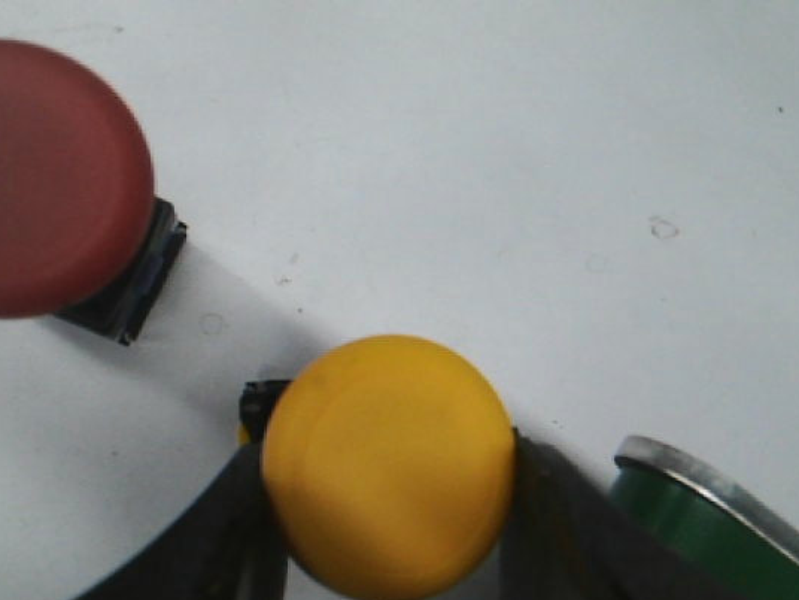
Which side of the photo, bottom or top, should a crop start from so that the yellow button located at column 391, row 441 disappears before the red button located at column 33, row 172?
bottom

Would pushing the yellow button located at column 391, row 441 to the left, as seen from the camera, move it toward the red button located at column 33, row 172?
yes

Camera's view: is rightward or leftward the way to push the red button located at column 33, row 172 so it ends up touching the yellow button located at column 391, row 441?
rightward

